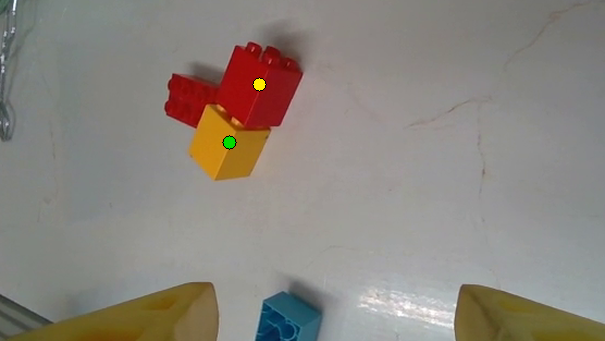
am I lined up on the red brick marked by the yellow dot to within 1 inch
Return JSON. {"value": false}
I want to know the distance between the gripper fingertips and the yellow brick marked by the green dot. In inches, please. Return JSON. {"value_in": 7.2}
